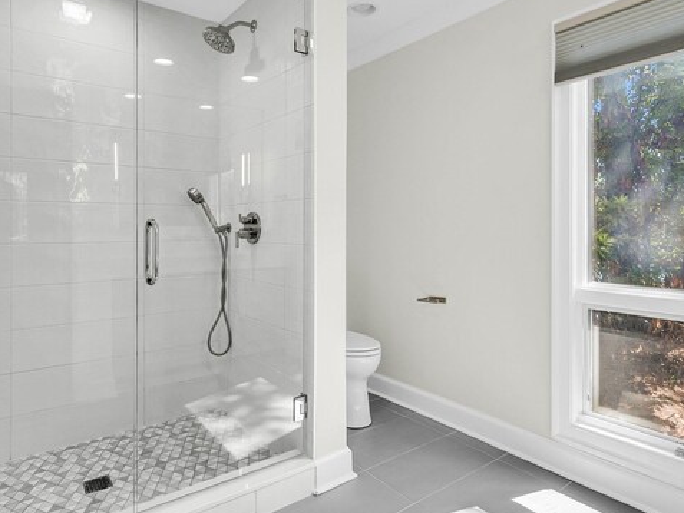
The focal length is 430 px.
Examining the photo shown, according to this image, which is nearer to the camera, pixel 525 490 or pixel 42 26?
pixel 42 26

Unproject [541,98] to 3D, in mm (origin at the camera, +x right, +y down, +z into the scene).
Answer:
(965, -778, 2196)

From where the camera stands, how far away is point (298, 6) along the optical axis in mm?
1982

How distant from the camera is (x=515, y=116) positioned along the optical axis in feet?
7.55

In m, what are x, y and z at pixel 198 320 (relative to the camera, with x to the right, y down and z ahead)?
(-0.70, 0.31, 2.07)

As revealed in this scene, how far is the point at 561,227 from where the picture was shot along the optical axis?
2.15 m

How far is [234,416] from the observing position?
2065 mm

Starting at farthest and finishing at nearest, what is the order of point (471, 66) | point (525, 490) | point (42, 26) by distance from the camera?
1. point (471, 66)
2. point (525, 490)
3. point (42, 26)

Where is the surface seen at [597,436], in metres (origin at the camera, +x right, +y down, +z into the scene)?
(1.13, 0.81, 2.08)

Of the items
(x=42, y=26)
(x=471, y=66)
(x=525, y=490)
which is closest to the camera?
(x=42, y=26)

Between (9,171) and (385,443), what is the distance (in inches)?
88.0

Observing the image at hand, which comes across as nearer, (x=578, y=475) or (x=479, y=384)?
(x=578, y=475)

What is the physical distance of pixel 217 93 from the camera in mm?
1993

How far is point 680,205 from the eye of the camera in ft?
6.21

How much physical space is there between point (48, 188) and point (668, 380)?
275 centimetres

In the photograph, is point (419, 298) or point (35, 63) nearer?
point (35, 63)

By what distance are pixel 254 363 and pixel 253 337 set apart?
125mm

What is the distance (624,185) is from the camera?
204 centimetres

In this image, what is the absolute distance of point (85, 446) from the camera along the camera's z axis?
5.89 ft

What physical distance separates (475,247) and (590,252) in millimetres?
551

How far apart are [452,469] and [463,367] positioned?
0.59 metres

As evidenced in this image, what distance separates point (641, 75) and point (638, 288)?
0.93 meters

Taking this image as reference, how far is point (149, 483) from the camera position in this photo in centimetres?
171
